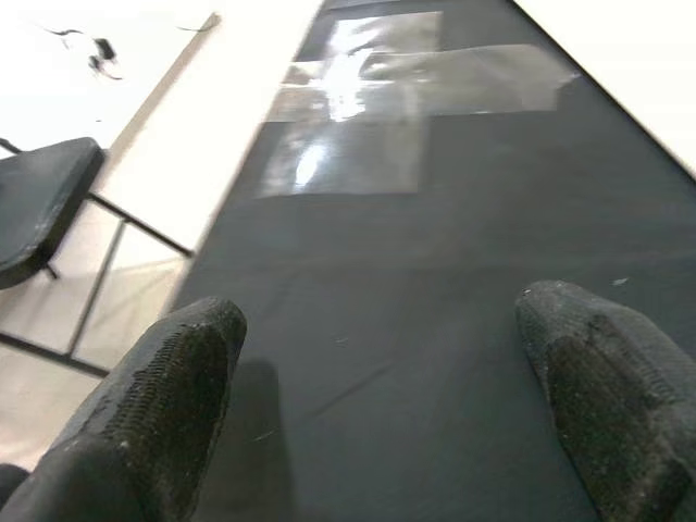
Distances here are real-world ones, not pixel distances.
Work out how far the spot at (x=646, y=157) is from the spot at (x=440, y=406). 4.5 inches
Check which of the spot at (x=646, y=157) and the spot at (x=440, y=406) is farther from the camera. the spot at (x=646, y=157)
Taking depth into account, what's the distance between the spot at (x=305, y=221) and the spot at (x=444, y=328)? 2.9 inches
How far from the spot at (x=610, y=389) is the spot at (x=555, y=275)? 2.0 inches
